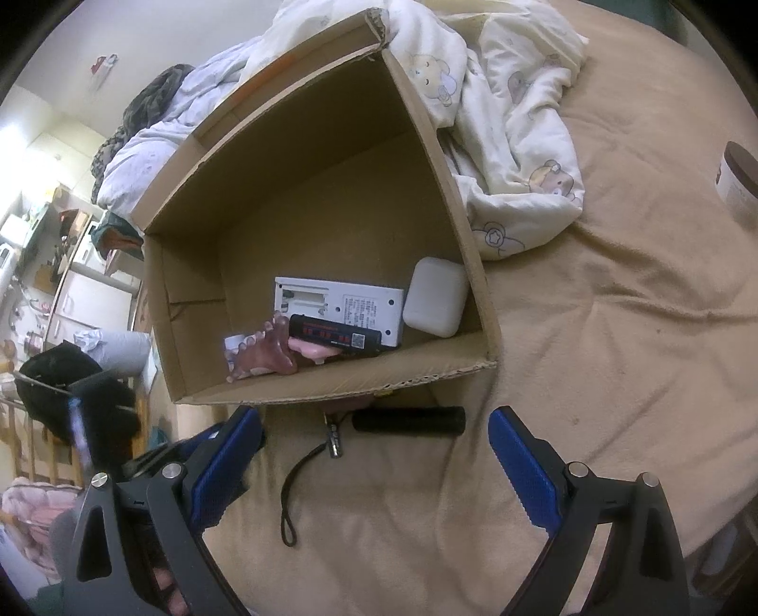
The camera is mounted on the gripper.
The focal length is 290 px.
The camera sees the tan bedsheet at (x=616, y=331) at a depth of 152 millimetres.
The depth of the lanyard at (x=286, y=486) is 231 millimetres.
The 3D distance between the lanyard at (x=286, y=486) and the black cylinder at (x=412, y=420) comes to 138 millimetres.
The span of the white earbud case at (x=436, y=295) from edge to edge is 42 millimetres.
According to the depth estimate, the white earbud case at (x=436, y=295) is 200 millimetres from the camera.
